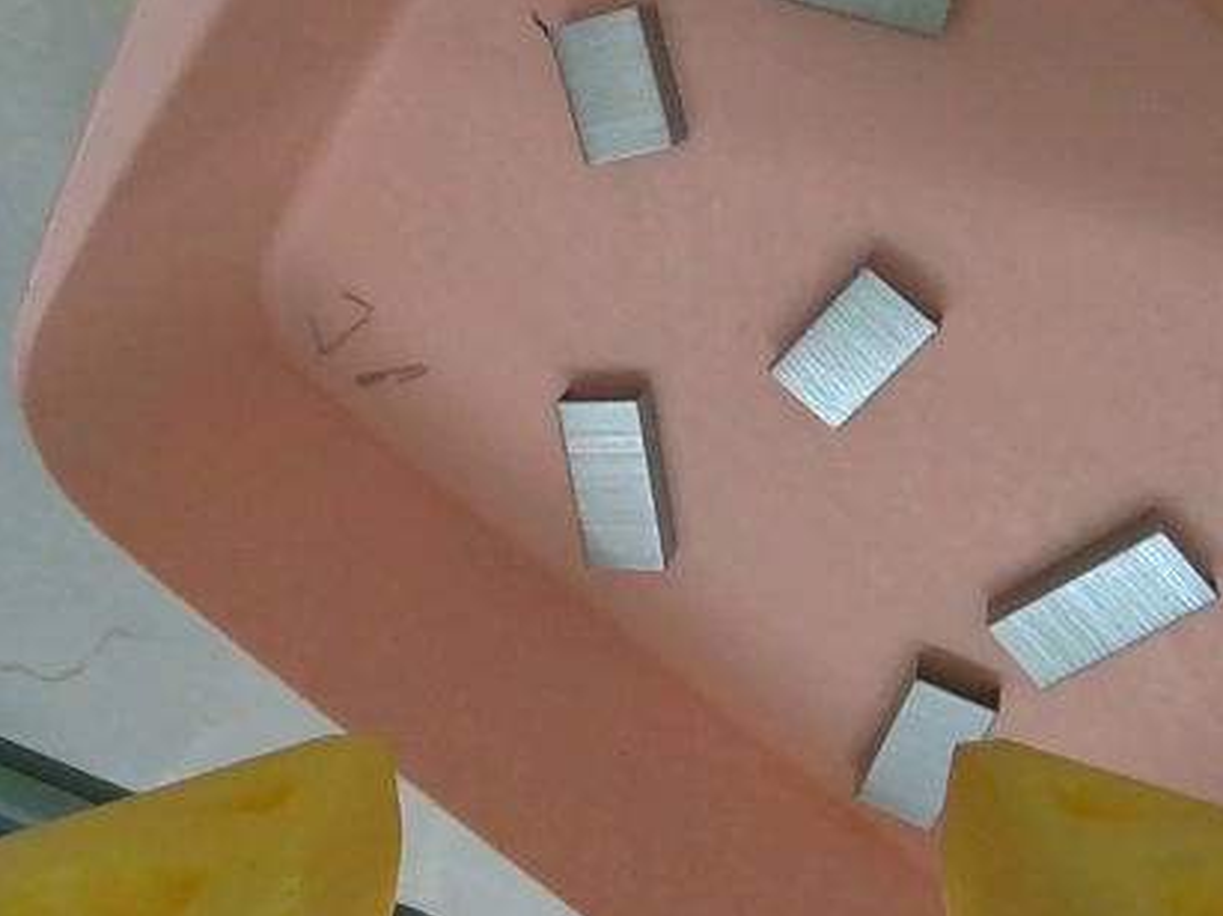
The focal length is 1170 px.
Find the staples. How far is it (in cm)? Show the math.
Location: (855, 346)
Edges: (801, 400), (904, 297)
Size in pixels = sqrt((904 - 801)^2 + (400 - 297)^2) = 146 px
Physical size: about 1.9 cm
Depth = focal length * physical size / size in pixels = 1170 * 1.9 / 146 = 15.2 cm
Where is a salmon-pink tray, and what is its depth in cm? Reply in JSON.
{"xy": [456, 676], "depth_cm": 16.3}
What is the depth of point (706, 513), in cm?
17.2
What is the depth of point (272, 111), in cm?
14.7
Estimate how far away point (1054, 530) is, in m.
0.16
